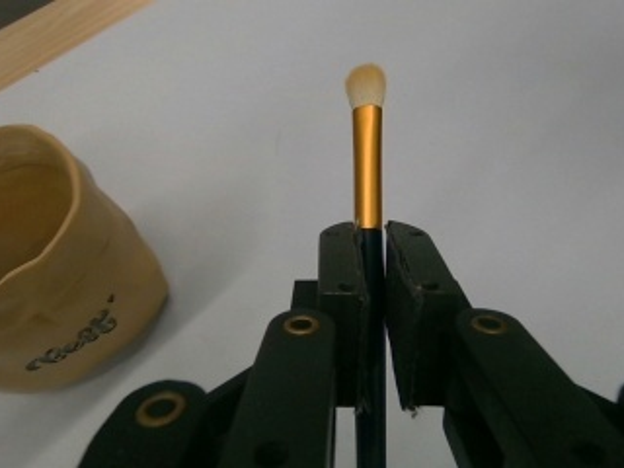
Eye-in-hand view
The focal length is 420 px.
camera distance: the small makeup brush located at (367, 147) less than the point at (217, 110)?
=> Yes.
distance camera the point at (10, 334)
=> Approximately 0.139 metres.
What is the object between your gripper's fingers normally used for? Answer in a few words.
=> Applying makeup
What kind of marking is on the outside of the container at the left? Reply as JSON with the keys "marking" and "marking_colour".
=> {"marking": "lettering", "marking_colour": "dark grey"}
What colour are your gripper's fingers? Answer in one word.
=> Black
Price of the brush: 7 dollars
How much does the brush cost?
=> The brush costs 7 dollars.
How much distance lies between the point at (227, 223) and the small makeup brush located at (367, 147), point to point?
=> Approximately 0.129 metres.
